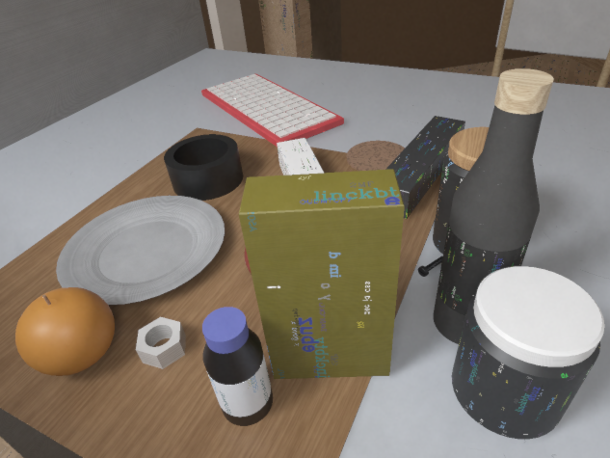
The distance from the camera to the point at <295, 337> comes out to 13.2 in.
The distance from the camera to the coaster at pixel <373, 154> comes out to 25.5 in.
The image puts the box at pixel <325, 269> at a depth of 11.4 in.
